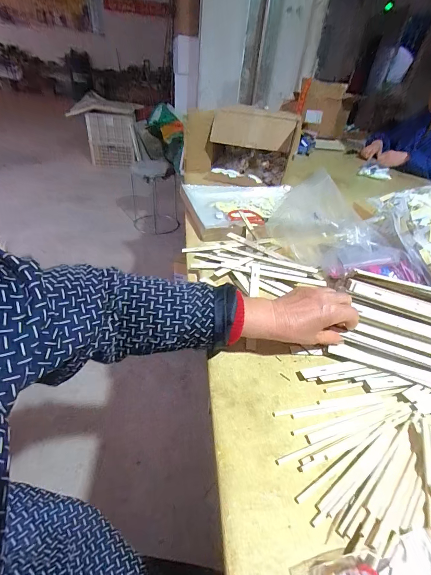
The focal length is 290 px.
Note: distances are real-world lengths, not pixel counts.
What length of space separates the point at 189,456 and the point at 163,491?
0.129 m

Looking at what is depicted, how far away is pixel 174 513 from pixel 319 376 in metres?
0.730

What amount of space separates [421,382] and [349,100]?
1.902m

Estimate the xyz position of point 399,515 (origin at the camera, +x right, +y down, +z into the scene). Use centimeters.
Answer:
(17.0, 21.0, 26.7)

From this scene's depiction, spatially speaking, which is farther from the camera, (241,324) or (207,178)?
(207,178)

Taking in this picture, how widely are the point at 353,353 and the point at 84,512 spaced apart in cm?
43.5

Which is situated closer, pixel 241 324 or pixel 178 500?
pixel 241 324

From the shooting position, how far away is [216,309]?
353 millimetres

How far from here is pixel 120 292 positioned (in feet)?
1.091

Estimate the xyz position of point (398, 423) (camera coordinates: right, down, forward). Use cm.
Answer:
(21.7, 16.2, 34.5)

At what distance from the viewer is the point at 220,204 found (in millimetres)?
854

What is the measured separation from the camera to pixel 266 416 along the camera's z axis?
0.350 m

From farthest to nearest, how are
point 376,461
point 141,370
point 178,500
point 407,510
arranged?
point 141,370 → point 178,500 → point 376,461 → point 407,510

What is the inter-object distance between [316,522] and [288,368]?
17.5 cm

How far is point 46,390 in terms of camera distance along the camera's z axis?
1.074m

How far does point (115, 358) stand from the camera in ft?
1.183

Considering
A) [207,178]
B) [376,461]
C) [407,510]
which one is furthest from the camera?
[207,178]

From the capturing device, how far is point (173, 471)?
0.936m

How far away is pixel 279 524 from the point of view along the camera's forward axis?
0.267 meters

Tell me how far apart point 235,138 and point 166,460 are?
1.121 metres

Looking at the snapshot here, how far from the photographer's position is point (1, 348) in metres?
0.210

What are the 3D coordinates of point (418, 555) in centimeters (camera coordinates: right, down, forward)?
(17.1, 22.6, 24.4)

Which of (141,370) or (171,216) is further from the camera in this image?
(171,216)
